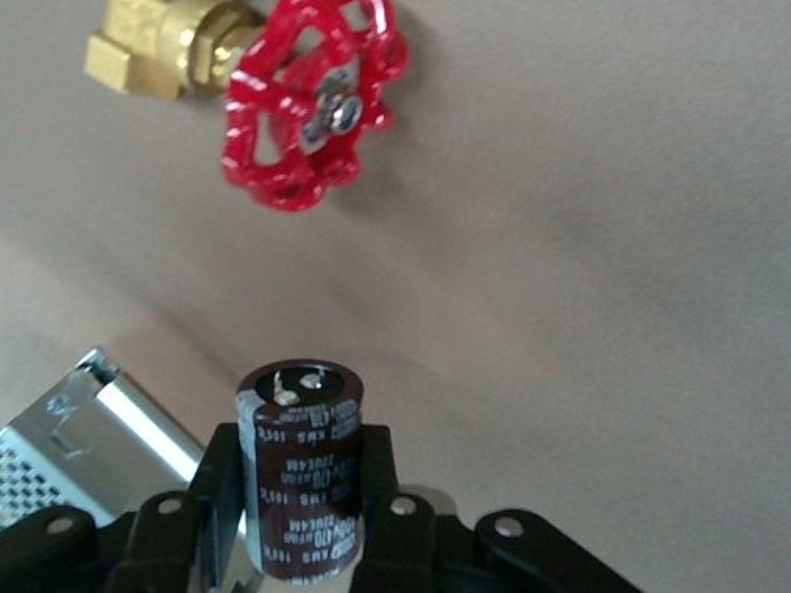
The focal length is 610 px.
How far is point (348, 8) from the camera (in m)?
0.125
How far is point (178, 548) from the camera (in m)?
0.100
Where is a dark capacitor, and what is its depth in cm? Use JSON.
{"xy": [298, 472], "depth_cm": 13.5}
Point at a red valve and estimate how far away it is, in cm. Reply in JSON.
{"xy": [301, 88], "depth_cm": 11.1}
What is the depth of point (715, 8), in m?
0.124
